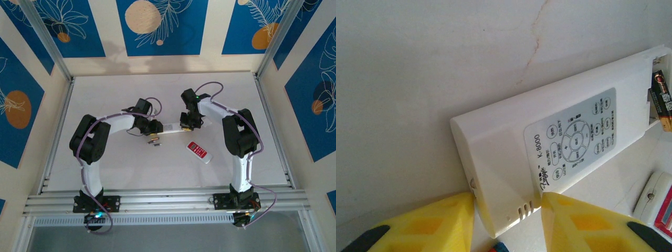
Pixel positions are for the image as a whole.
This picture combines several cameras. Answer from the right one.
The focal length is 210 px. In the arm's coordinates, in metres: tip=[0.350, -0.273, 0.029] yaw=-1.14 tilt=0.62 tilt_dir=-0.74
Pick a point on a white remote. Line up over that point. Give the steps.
White remote: pixel (509, 142)
Spot straight below the gripper: (507, 202)
Offset right in the image ≈ -0.004 m
Offset up in the image ≈ 0.032 m
Image right, in the arm's axes = (cos(yaw), sin(yaw)) = (cos(-1.14), sin(-1.14)) = (0.418, -0.909)
Image up, in the arm's axes = (-sin(yaw), cos(yaw)) = (0.909, 0.418)
Move = offset right · image right + offset up · image up = -0.004 · (0.418, -0.909) + 0.032 · (0.909, 0.418) = (0.027, 0.017) m
Goal = tip + move = (0.350, -0.273) + (0.027, 0.017) = (0.377, -0.256) m
Distance to move = √(0.027² + 0.017²) = 0.032 m
Lined up before moving (within 0.02 m)? 0.032 ≥ 0.02, so no
